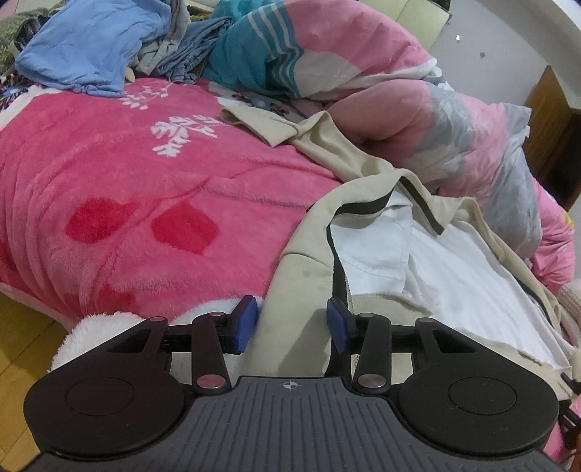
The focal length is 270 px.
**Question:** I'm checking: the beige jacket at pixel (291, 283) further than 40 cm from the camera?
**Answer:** no

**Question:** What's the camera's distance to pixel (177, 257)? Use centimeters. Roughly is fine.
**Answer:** about 16 cm

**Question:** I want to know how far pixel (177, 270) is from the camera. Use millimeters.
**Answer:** about 152 mm

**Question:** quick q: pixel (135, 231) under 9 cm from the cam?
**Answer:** no

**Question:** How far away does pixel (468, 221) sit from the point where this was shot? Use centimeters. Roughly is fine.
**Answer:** about 53 cm

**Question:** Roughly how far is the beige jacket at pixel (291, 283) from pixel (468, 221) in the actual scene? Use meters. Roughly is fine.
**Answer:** about 0.56 m

